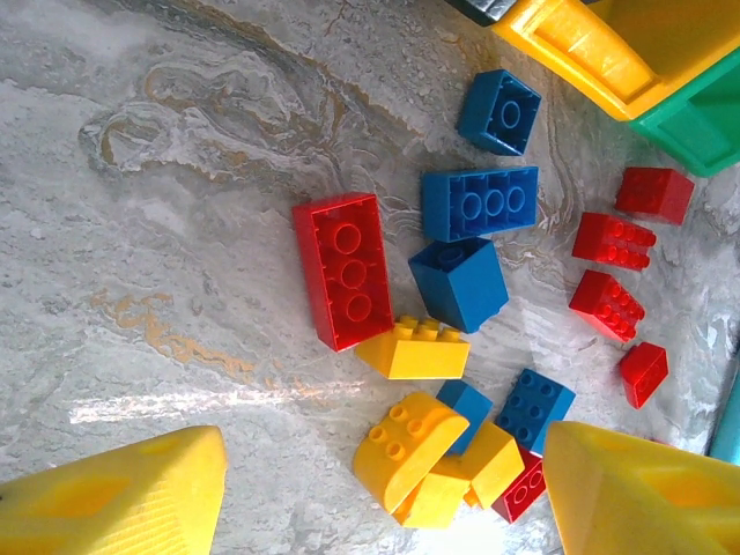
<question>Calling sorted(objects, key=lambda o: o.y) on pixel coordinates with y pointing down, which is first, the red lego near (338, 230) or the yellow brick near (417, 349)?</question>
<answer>the red lego</answer>
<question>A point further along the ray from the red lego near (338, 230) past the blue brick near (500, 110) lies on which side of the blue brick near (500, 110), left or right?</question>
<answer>right</answer>
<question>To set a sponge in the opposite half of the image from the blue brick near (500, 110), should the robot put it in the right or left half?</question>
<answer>left</answer>
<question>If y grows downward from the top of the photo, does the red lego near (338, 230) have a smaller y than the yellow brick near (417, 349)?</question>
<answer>yes</answer>
